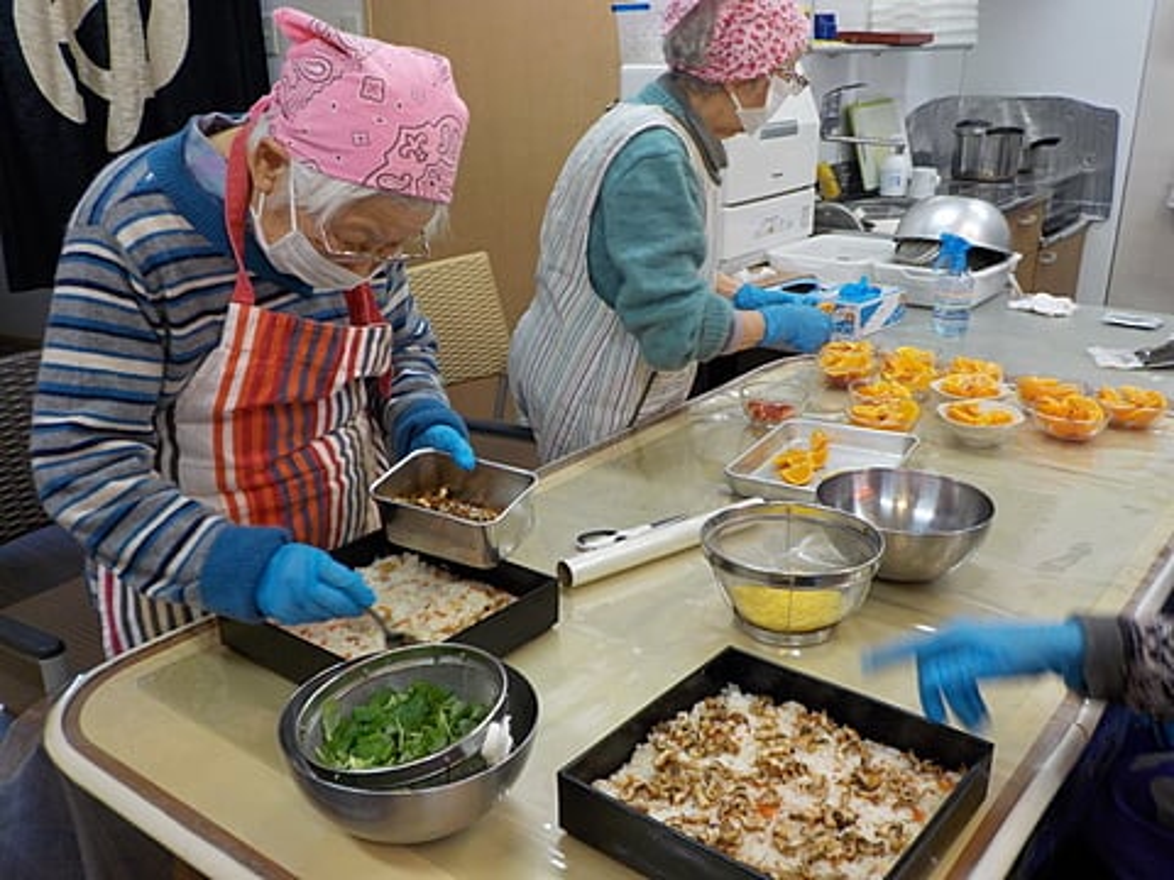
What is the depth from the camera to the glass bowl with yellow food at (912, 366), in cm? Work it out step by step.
Edge pixels: (880, 369), (937, 369)
Actual span parallel to the image plane ≈ 10.7 cm
Apparent span = 937 - 880 = 57 px
Focal length ≈ 1020 px
Distance from the camera = focal length * actual span / apparent span = 1020 * 10.7 / 57 = 191.5 cm
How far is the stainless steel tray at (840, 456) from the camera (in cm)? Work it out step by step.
Edge pixels: (738, 455), (903, 462)
Actual span parallel to the image plane ≈ 25.8 cm
Apparent span = sqrt((903 - 738)^2 + (462 - 455)^2) = 165 px
Distance from the camera = focal length * actual span / apparent span = 1020 * 25.8 / 165 = 159.5 cm
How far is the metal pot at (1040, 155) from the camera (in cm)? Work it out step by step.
Edge pixels: (1046, 135), (1028, 175)
Actual span parallel to the image plane ≈ 19.0 cm
Apparent span = sqrt((1046 - 1028)^2 + (175 - 135)^2) = 44 px
Distance from the camera = focal length * actual span / apparent span = 1020 * 19.0 / 44 = 440.5 cm
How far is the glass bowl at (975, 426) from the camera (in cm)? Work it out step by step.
Edge pixels: (938, 417), (1024, 417)
Actual span parallel to the image plane ≈ 14.1 cm
Apparent span = 1024 - 938 = 86 px
Distance from the camera = focal length * actual span / apparent span = 1020 * 14.1 / 86 = 167.2 cm
